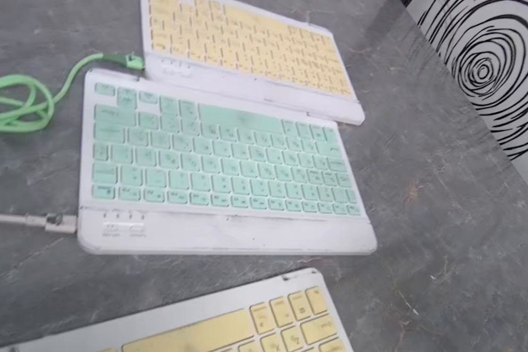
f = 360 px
Which way should the green keyboard located at <178, 151> be pushed to move it toward the nearest side edge of the photo, right or left?
left
Viewed in portrait after an anticlockwise quarter-turn, does the green keyboard located at <178, 151> lie toward the top or bottom?
bottom
